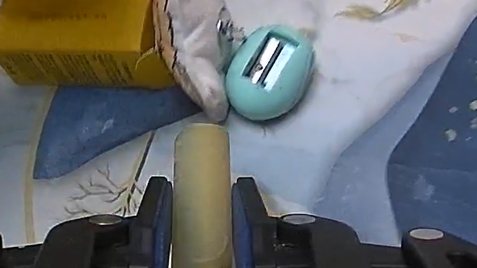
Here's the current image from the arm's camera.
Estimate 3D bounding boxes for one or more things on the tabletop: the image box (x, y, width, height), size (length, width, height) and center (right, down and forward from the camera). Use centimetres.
teal pencil sharpener: [225, 26, 89, 96]; [3.7, 2.8, 2.1]; [1.3, -2.1, 22.9] cm

